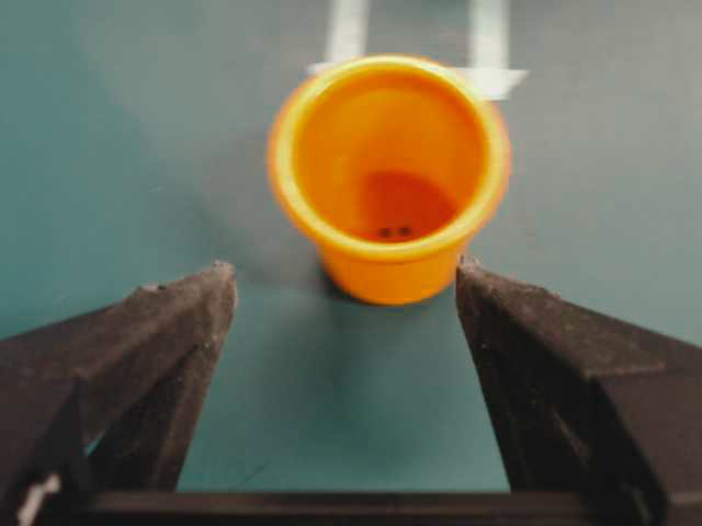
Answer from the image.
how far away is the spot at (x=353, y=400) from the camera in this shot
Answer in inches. 7.9 inches.
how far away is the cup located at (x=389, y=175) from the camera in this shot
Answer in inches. 8.2 inches.
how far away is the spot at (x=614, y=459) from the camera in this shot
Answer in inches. 3.5 inches.
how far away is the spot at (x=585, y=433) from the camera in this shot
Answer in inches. 3.7 inches.
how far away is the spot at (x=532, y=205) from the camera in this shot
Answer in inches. 8.8 inches.
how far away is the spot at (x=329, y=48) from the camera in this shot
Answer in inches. 10.2 inches.
